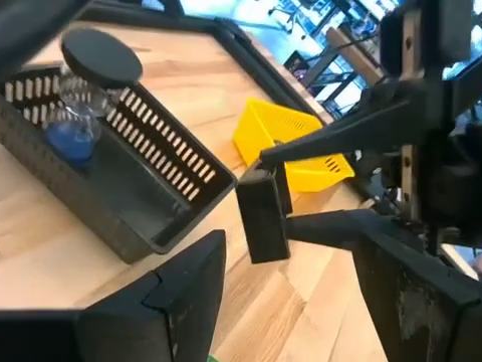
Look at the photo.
the black basket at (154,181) sideways distance from gripper (mm; count right as positive): -111
